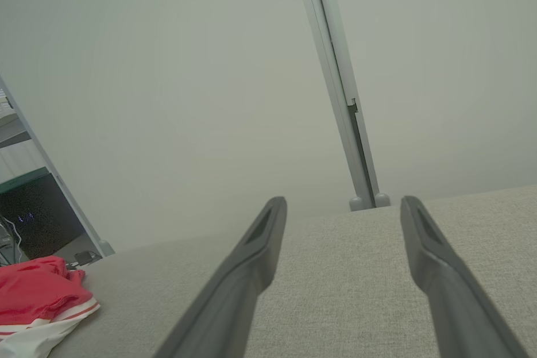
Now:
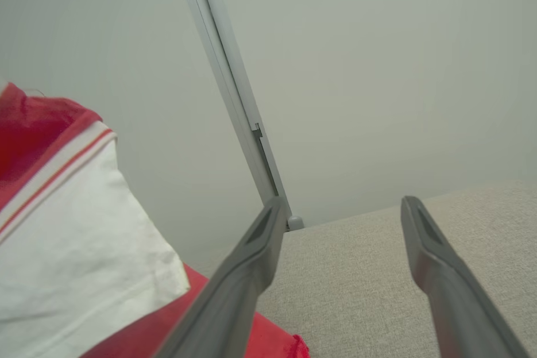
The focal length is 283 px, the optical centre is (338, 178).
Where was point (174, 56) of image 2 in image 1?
[282, 32]
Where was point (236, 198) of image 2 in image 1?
[328, 172]
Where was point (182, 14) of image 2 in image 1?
out of view
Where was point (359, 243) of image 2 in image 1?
[476, 223]
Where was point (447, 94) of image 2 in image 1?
out of view
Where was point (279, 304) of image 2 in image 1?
[399, 273]
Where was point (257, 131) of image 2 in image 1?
[352, 107]
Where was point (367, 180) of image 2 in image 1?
[463, 162]
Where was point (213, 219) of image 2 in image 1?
[305, 190]
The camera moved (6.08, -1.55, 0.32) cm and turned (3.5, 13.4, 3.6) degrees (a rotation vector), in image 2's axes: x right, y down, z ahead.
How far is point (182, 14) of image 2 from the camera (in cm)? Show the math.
Same point in image 1: out of view, so can't triangulate
Depth ~ 58.2 cm
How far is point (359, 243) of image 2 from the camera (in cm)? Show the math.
Same point in image 1: (476, 223)
Lens distortion: small
Corrected for the turn = (476, 223) rotated by (-3.5, -13.4, -3.6) degrees = (405, 230)
Parallax in x = 405 - 359 = 46 px
Pixels from centre = 405 - 338 = 67 px
Depth = (focal length * move right - pixels from centre * move ahead) / parallax = (283 * 6.08 - 67 * 0.32) / 46 = (1720.64 - 21.44) / 46 = 1699.2 / 46 = 36.9 cm
